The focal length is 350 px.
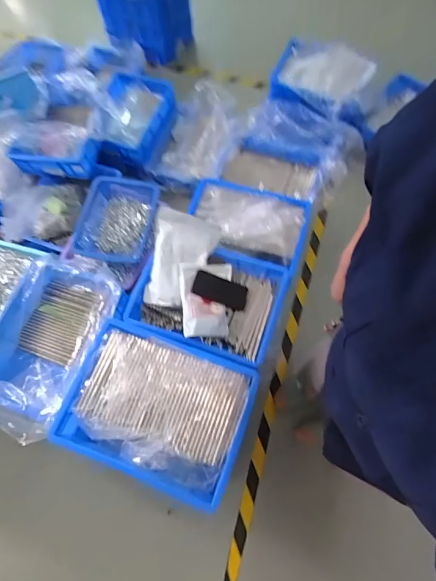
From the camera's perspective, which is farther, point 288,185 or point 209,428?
point 288,185

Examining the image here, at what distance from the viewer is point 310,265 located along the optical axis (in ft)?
4.901

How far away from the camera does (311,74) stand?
1.491 meters

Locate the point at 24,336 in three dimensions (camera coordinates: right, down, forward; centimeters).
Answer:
(-59.5, 14.1, 107.6)

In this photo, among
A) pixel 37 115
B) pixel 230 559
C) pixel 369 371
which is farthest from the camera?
pixel 37 115

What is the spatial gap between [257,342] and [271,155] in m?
0.839

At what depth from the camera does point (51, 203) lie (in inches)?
56.24

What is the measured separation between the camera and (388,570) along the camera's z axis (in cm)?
110.1

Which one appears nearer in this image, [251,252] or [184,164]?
[251,252]

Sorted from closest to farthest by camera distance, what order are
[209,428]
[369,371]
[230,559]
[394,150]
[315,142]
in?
[394,150], [369,371], [209,428], [230,559], [315,142]

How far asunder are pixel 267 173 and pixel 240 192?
256mm

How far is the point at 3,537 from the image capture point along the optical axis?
1.289m

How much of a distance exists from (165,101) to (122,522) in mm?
1785

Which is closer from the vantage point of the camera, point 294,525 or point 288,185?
point 294,525

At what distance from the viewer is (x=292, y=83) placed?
4.898 feet

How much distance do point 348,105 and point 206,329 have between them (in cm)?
124.6

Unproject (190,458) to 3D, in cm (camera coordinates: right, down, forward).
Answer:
(-6.0, 37.3, 78.0)

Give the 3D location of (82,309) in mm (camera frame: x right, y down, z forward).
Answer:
(-429, 59, 1113)

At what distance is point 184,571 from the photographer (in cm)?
125.1

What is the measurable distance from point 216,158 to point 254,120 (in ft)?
0.751

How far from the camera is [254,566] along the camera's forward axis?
3.697 ft

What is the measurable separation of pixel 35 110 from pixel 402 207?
4.931 ft

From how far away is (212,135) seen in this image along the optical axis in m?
1.511
